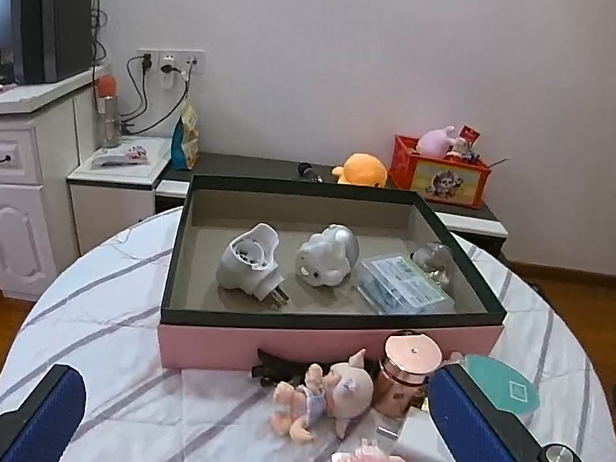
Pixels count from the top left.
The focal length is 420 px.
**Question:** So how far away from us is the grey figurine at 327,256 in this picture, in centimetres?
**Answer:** 37.5 centimetres

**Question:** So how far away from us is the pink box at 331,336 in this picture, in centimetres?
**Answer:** 29.2 centimetres

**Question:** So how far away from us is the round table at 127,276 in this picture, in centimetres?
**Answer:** 39.3 centimetres

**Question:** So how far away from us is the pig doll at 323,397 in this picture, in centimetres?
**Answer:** 26.5 centimetres

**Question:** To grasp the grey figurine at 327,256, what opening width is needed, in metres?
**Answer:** 0.068 metres

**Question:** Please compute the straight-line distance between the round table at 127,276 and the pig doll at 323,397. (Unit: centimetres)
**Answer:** 22.5 centimetres

